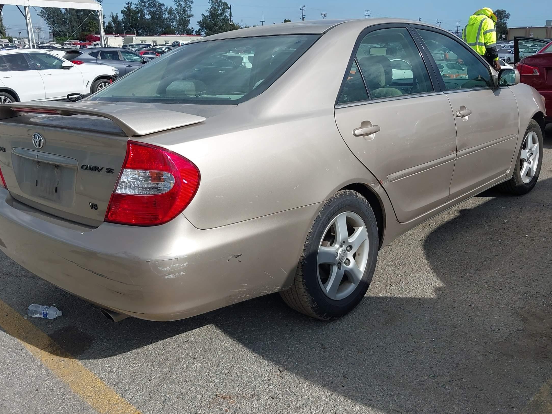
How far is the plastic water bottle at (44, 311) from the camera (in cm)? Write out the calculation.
Opposite edges: (27, 309), (62, 313)
Physical span ≈ 20.6 cm
Span in pixels = √((62 − 27)² + (313 − 309)²) = 35 px
Focal length ≈ 510 px
Distance from the camera = focal length × physical span ÷ span in pixels = 510 × 20.6 ÷ 35 = 300.2 cm
